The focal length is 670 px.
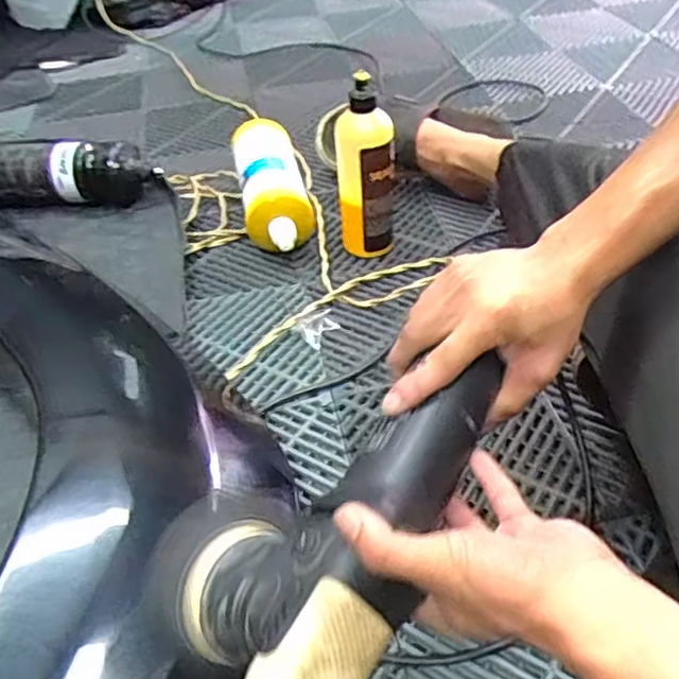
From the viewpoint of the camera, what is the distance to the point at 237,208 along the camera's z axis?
924 mm

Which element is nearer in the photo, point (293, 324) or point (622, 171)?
point (622, 171)

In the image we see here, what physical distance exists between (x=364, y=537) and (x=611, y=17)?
138.8 cm

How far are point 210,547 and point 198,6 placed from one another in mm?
1383

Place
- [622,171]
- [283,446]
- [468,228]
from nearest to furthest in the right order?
[622,171] → [283,446] → [468,228]

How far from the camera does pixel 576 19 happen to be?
136.9cm

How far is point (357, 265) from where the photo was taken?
0.819 m

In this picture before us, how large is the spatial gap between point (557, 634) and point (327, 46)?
4.153 ft

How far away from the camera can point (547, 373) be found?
16.85 inches

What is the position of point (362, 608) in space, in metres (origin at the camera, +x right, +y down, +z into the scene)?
(0.012, 0.136, 0.333)

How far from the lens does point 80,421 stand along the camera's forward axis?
2.293 feet

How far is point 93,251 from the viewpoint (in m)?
0.849

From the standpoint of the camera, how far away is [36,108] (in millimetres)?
1280

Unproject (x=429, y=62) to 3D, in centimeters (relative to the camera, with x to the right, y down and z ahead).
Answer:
(16.4, -50.5, 123.0)

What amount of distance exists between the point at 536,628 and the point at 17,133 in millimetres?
1234

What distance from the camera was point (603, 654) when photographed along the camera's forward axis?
27.0 centimetres

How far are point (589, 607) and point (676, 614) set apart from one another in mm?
38

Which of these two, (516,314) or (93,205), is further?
(93,205)

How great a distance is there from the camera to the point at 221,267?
0.834 m

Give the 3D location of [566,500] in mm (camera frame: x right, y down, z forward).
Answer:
(192, 137, 554)

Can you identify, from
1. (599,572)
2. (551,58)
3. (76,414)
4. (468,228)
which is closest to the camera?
(599,572)

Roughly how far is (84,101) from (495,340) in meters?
1.103

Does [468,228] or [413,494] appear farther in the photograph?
[468,228]
